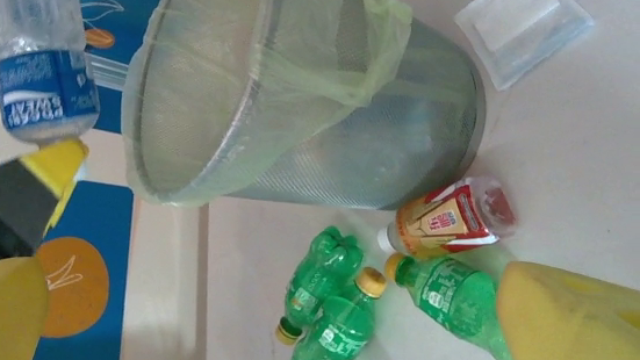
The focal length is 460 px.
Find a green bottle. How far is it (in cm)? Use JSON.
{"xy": [452, 293], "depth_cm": 38.2}
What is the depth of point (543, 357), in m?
0.080
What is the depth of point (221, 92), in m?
0.539
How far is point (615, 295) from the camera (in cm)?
7.5
